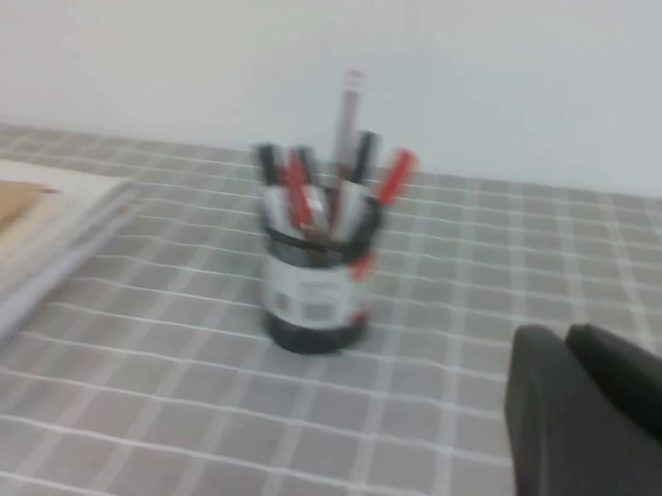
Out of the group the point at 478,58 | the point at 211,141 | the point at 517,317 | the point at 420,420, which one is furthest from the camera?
the point at 211,141

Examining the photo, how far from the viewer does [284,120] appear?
2.501 ft

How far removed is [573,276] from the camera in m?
0.540

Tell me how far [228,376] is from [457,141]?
40.4 cm

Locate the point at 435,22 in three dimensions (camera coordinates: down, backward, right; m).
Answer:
(-0.240, -0.646, 0.116)

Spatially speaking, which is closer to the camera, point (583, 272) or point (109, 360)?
point (109, 360)

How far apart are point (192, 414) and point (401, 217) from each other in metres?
0.312

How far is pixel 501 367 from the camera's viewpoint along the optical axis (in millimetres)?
439

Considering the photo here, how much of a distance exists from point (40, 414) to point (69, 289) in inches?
5.44

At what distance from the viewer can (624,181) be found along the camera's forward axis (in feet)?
2.176

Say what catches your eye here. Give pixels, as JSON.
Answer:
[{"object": "pen", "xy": [347, 109]}]

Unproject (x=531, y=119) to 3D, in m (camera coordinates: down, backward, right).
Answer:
(-0.143, -0.662, 0.219)

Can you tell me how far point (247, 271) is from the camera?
21.45 inches

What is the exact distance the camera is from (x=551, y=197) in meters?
0.663

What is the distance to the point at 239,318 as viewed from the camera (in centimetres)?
48.7

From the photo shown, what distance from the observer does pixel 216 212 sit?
64.2 centimetres

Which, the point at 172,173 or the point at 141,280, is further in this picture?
the point at 172,173
